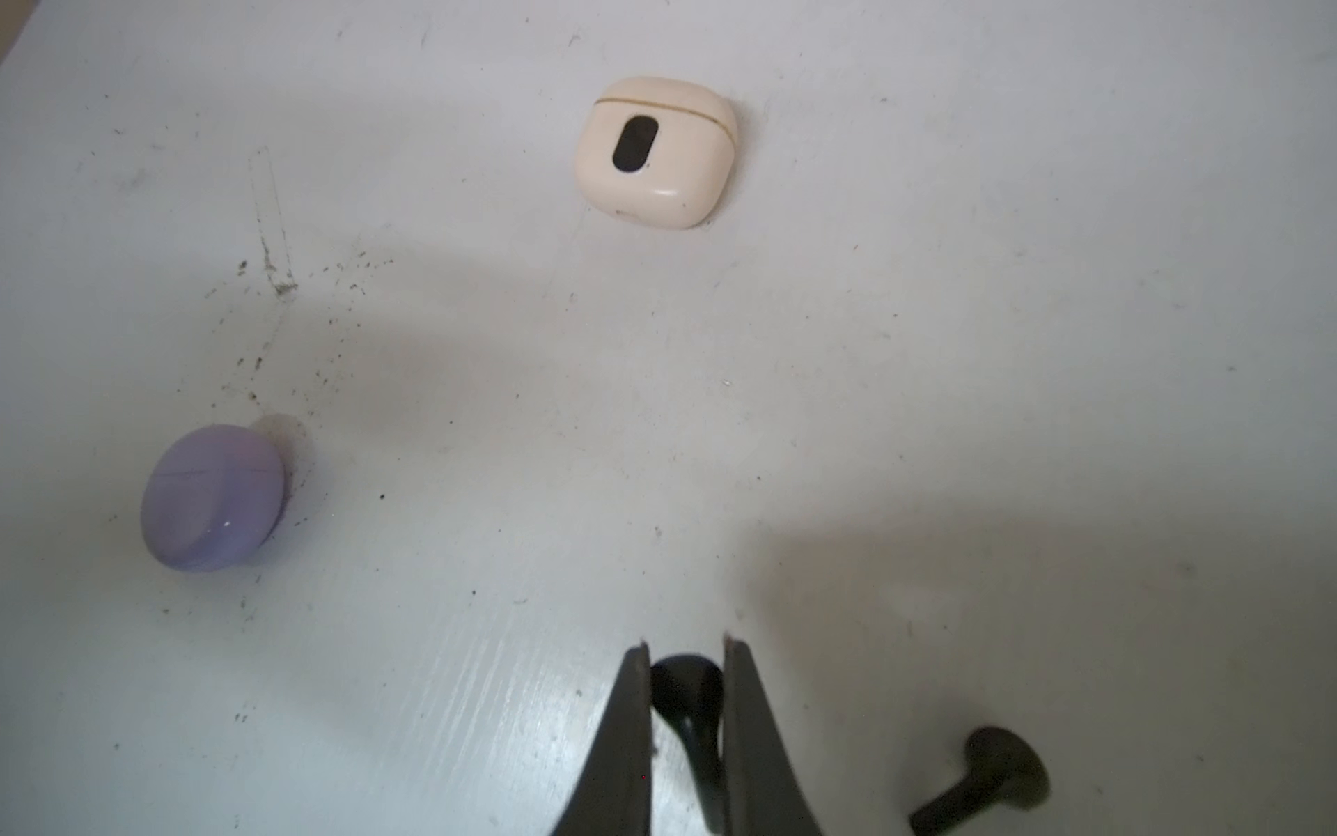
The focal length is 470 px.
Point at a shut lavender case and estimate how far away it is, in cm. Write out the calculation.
Pixel: (214, 501)
Edge pixels: (147, 482), (281, 516)
Size in pixels = sqrt((281 - 147)^2 + (516 - 482)^2) = 138 px
Physical size: about 4.7 cm
Distance = focal length * physical size / size in pixels = 470 * 4.7 / 138 = 16.0 cm
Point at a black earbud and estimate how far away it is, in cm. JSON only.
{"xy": [686, 694], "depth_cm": 9.3}
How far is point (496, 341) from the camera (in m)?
0.171
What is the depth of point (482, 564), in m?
0.152
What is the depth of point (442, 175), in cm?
19.8
